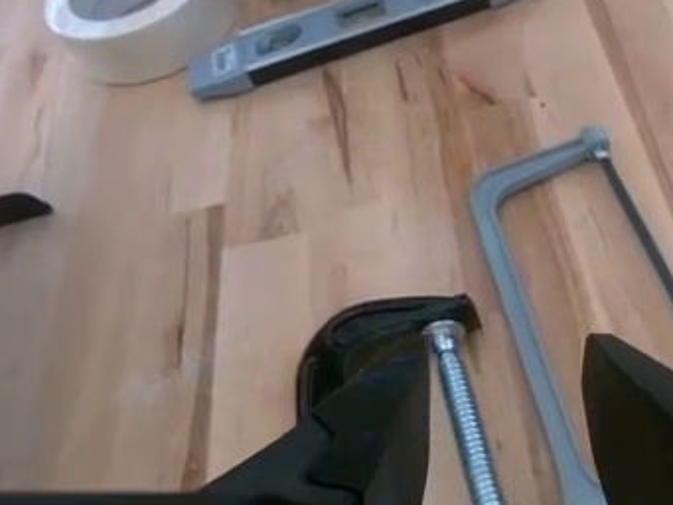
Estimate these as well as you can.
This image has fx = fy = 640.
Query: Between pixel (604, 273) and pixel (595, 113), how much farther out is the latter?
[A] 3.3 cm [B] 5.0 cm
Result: B
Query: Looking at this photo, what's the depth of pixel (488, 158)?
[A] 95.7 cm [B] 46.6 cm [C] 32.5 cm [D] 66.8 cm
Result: C
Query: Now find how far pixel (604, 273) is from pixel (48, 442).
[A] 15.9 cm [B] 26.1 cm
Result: B
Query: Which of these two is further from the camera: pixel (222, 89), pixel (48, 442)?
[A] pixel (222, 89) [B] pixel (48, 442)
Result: A
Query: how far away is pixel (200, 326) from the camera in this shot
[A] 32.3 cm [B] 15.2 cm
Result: A
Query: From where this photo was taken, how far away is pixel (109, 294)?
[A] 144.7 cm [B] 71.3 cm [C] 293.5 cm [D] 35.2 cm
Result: D
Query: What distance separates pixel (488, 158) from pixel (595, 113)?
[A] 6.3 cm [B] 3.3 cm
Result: A
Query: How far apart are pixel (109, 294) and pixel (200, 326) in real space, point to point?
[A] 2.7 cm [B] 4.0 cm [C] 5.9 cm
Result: C
